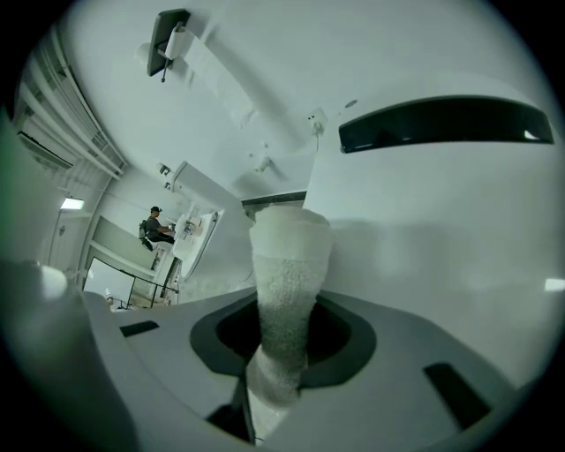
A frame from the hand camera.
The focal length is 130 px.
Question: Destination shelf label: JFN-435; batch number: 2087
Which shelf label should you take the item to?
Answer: JFN-435

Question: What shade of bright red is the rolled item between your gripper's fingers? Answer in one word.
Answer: White

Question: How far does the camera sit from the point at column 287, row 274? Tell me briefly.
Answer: Somewhere near 7 centimeters.

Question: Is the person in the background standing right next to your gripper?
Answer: No, they're farther away.

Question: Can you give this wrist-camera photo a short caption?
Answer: A gripper holds a rolled white fabric-like item upright in a pale room, with a person seated in the background.

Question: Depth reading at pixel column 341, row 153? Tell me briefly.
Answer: 15 centimeters or so.

